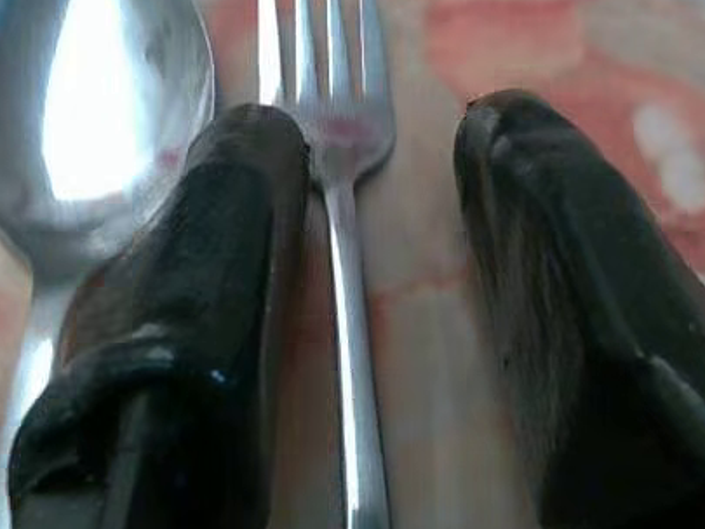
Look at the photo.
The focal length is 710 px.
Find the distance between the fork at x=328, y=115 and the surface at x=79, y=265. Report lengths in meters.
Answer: 0.048 m
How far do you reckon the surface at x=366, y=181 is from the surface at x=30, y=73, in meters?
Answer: 0.055 m
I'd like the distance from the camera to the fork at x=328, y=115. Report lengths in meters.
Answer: 0.121 m
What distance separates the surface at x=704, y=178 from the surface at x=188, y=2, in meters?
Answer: 0.096 m
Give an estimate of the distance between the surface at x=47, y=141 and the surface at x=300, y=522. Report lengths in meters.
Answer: 0.064 m
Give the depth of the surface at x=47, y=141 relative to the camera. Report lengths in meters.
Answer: 0.102 m
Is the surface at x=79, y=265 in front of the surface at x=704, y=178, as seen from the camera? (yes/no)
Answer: Yes
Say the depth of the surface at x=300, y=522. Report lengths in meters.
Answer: 0.090 m
